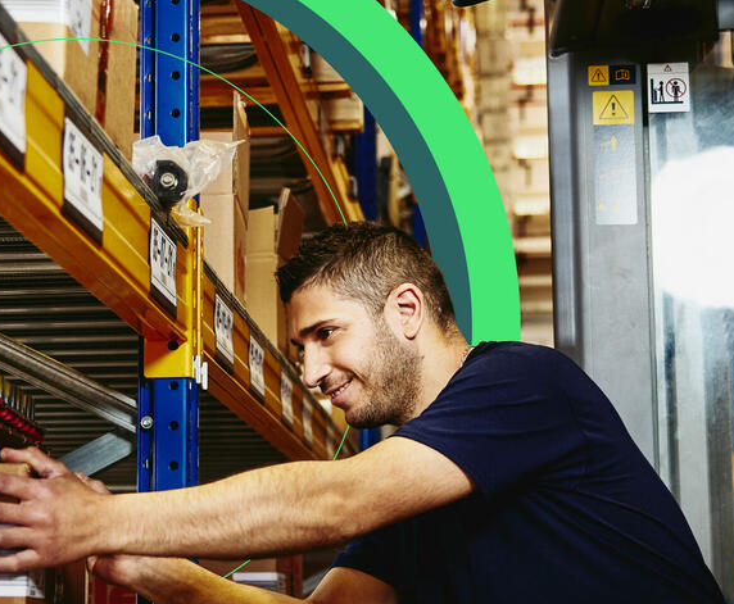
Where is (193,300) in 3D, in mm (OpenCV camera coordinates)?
(-334, -2, 2701)

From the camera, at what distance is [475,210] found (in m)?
2.11

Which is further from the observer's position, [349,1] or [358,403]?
[358,403]

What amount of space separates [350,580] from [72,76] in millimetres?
1262

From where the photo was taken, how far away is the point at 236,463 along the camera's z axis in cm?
518

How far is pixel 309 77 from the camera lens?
14.4 feet

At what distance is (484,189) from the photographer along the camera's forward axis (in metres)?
2.10

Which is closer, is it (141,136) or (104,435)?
(141,136)

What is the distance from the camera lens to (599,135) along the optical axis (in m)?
3.30

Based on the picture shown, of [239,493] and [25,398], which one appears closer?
[239,493]

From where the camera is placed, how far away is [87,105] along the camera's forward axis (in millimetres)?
2093

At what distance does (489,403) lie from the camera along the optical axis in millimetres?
2350

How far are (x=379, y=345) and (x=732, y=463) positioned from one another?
93 cm

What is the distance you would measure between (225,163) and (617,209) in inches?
42.6

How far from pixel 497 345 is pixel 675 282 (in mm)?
968

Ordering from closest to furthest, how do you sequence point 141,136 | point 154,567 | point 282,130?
1. point 154,567
2. point 141,136
3. point 282,130

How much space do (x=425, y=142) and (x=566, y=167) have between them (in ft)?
4.09

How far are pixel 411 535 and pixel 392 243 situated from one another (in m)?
0.61

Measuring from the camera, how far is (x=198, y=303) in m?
2.73

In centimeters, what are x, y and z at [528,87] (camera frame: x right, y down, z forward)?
(167, -224, 1505)

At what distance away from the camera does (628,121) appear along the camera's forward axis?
3.32 m

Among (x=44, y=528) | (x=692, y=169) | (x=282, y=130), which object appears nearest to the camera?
(x=44, y=528)

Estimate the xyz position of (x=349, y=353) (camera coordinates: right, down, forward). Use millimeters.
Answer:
(-36, 104, 2874)
